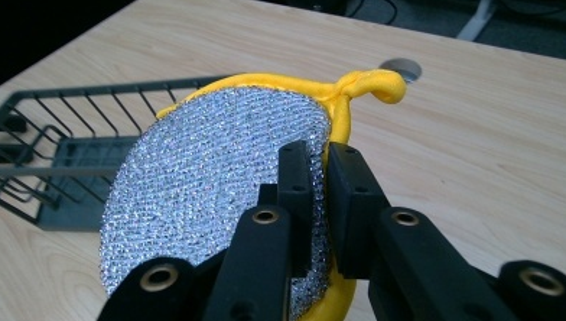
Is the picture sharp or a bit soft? A bit soft and grainy.
Between the light wooden table near [491, 151] and pixel [195, 169], what's the distance? Reply in plain English. Around 0.280 m.
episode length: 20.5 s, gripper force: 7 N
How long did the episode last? The episode lasted 20.5 s.
What's the distance to the light wooden table near [491, 151] from the camera position? Reply in plain English. Approximately 0.280 m.
Does pixel [195, 169] lie farther from the camera than pixel [521, 61]? Write 1 for yes and 0 for no. 0
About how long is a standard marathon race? A marathon is about 42.2 kilometres long.
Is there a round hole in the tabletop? Yes, near the back.
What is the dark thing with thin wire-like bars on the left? A rack or basket.
